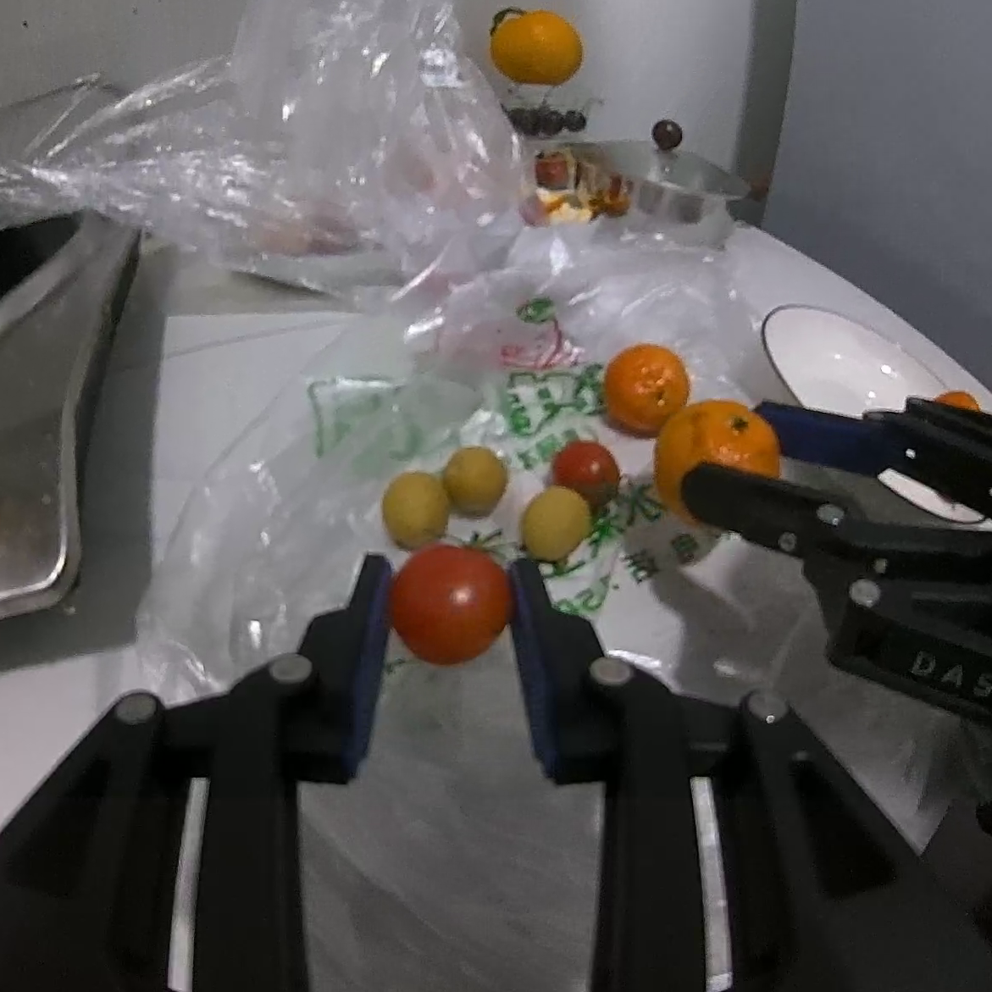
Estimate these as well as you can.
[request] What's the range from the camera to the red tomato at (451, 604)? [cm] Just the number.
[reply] 10.5
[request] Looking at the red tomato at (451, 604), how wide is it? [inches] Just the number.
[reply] 1.1
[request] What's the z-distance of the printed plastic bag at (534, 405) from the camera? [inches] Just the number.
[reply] 9.7
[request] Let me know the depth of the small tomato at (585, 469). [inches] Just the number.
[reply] 7.4
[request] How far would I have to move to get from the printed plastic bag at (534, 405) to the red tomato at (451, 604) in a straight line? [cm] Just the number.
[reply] 15.6
